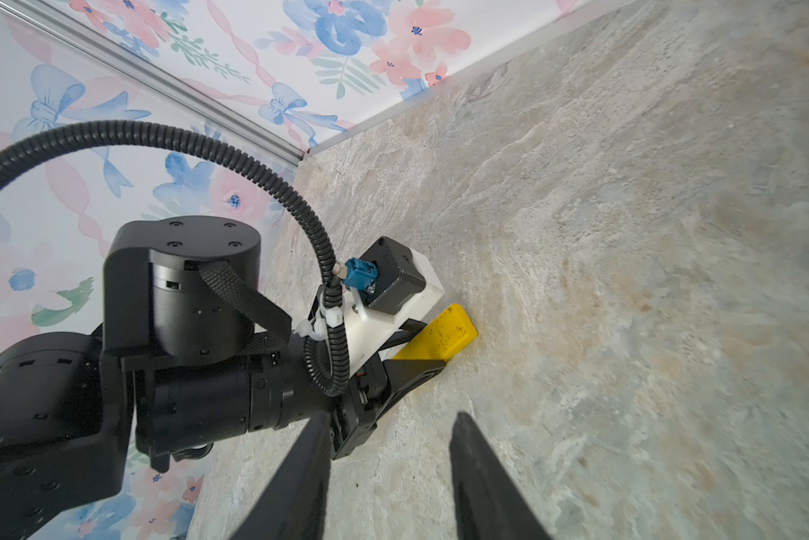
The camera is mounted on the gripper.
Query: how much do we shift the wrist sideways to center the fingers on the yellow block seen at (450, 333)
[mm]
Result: right by 46 mm
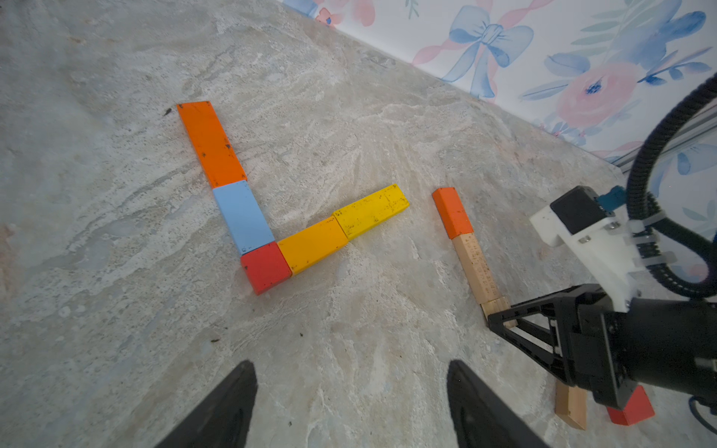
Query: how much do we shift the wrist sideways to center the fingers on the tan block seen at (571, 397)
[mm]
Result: right by 229 mm
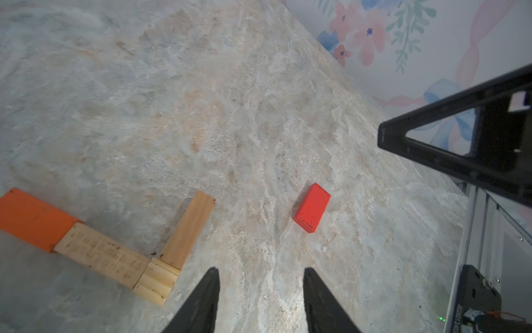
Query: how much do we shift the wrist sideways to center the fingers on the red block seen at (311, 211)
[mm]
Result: right by 66 mm
